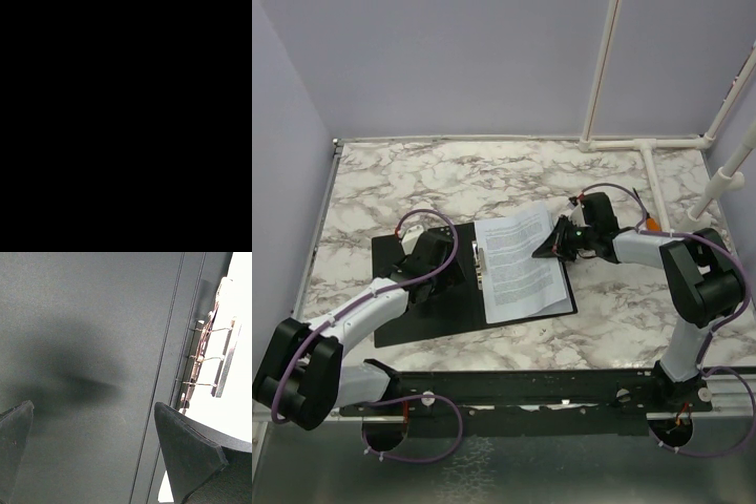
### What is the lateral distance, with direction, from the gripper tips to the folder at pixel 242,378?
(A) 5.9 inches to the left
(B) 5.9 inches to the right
B

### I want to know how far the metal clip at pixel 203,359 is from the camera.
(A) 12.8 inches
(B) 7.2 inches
B

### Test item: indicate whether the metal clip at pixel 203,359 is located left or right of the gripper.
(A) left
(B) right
B

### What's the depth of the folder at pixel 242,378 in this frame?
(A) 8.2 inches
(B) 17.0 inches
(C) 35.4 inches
A

